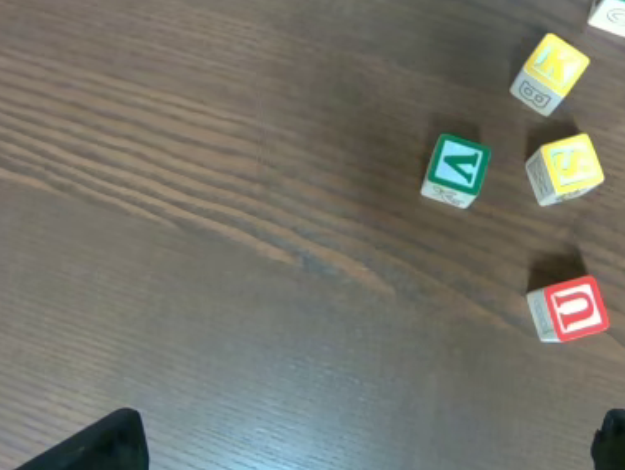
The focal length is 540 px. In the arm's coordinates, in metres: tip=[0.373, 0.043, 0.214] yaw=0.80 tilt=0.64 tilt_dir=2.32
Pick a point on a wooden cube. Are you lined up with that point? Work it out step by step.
Wooden cube: pixel (569, 315)
Going straight down, the gripper lands at: (349, 380)
Gap right in the picture ≈ 0.117 m
Gap up in the picture ≈ 0.037 m
Picture right, in the arm's axes = (cos(yaw), sin(yaw)) = (cos(0.80), sin(0.80)) = (0.697, 0.717)
Picture up, in the arm's axes = (-sin(yaw), cos(yaw)) = (-0.717, 0.697)
Move = gap right × picture right + gap up × picture up = 0.117 × (0.697, 0.717) + 0.037 × (-0.717, 0.697) = (0.055, 0.110) m
Goal = tip + move = (0.373, 0.043) + (0.055, 0.110) = (0.428, 0.153) m
Length of the move = √(0.055² + 0.110²) = 0.123 m
Lined up (within 0.02 m)? 0.123 ≥ 0.02, so no
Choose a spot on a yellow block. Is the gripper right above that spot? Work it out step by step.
Yellow block: pixel (558, 63)
Going straight down, the gripper lands at: (349, 380)
Gap right in the picture ≈ 0.117 m
Gap up in the picture ≈ 0.182 m
Picture right, in the arm's axes = (cos(yaw), sin(yaw)) = (cos(0.80), sin(0.80)) = (0.697, 0.717)
Picture up, in the arm's axes = (-sin(yaw), cos(yaw)) = (-0.717, 0.697)
Move = gap right × picture right + gap up × picture up = 0.117 × (0.697, 0.717) + 0.182 × (-0.717, 0.697) = (-0.049, 0.211) m
Goal = tip + move = (0.373, 0.043) + (-0.049, 0.211) = (0.324, 0.254) m
Length of the move = √((-0.049)² + 0.211²) = 0.217 m
Lined up (within 0.02 m)? 0.217 ≥ 0.02, so no
